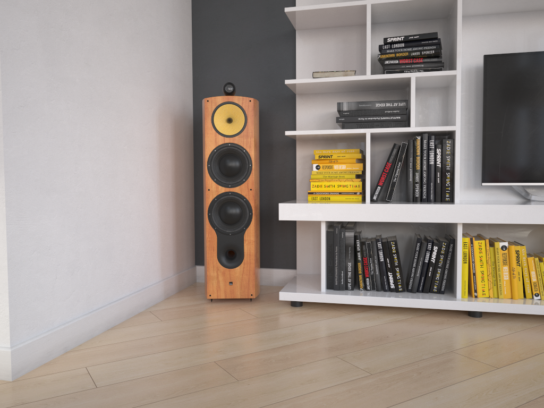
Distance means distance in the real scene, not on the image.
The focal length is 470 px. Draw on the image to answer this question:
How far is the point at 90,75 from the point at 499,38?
1.95 meters

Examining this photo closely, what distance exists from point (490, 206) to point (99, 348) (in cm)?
166

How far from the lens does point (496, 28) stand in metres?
2.36

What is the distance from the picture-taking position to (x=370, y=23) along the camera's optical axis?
2.21m

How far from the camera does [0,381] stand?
4.71 ft

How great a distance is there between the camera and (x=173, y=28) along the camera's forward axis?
2.53m

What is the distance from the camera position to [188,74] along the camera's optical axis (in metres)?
2.73

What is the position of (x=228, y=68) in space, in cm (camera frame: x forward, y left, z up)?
(272, 25, 78)

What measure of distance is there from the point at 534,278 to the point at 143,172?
1.82m

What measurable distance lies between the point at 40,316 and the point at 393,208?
1455 millimetres

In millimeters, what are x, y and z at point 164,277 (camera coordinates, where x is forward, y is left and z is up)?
(2452, 557, -383)

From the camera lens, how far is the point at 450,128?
2.15 m

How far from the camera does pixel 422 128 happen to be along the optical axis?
2.18m

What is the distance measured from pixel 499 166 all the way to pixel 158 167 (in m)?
1.67

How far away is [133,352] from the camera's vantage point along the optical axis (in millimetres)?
1670

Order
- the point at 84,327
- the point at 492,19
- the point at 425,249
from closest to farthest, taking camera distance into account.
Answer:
the point at 84,327
the point at 425,249
the point at 492,19

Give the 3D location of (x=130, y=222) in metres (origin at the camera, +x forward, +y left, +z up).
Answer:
(2.12, 0.64, -0.08)

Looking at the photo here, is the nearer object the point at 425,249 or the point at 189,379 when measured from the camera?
the point at 189,379

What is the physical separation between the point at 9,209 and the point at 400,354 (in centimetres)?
136

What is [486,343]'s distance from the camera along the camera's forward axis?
174cm

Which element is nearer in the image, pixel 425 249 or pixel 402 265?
pixel 425 249

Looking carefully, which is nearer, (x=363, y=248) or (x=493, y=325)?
(x=493, y=325)

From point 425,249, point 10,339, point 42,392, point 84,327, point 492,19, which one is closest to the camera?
point 42,392
